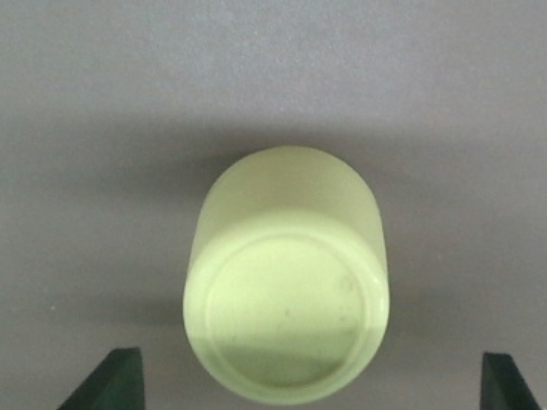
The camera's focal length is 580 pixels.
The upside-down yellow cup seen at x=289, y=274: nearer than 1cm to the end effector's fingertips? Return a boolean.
False
